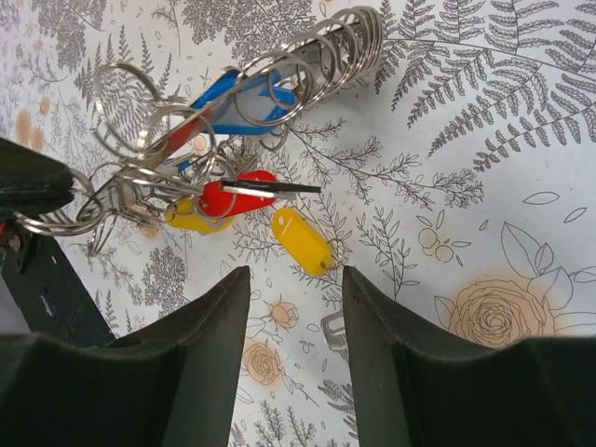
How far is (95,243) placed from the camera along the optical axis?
0.335 meters

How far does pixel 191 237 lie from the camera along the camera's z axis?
269 millimetres

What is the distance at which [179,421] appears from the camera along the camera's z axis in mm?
65

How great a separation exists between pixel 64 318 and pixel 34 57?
28.6cm

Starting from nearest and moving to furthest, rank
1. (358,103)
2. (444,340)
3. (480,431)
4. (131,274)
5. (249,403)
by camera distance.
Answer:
1. (480,431)
2. (444,340)
3. (358,103)
4. (249,403)
5. (131,274)

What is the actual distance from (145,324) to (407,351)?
0.930 ft

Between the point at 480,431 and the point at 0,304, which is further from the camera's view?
the point at 0,304

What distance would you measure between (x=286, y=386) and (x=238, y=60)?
210mm

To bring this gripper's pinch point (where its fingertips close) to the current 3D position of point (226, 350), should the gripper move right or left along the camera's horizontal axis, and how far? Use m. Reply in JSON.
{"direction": "left", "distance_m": 0.018}

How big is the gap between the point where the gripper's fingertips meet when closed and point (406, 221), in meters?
0.068

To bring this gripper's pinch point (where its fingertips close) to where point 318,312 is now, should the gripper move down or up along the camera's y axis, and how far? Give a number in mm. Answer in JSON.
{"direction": "down", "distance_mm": 30}

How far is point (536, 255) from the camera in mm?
153

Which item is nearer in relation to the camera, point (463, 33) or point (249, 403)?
point (463, 33)

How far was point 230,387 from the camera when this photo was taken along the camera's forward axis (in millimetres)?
107

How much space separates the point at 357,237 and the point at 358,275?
6.9 cm

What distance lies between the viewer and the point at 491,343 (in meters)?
0.164

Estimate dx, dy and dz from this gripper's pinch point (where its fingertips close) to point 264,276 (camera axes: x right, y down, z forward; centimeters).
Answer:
(-2.0, 1.2, 8.3)

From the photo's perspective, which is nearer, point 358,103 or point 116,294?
point 358,103

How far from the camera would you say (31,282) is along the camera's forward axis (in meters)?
0.422

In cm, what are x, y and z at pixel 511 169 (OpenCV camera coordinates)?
(9.2, -2.5, 15.7)

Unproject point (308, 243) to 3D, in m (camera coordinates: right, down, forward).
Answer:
(0.006, 0.009, 0.207)

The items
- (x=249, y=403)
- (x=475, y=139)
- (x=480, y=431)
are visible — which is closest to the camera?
(x=480, y=431)

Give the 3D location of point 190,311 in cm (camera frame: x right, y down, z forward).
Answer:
(-2.8, 2.2, 9.5)

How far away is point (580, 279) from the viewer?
0.145 m

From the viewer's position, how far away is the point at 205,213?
0.210m

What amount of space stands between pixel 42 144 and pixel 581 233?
473 millimetres
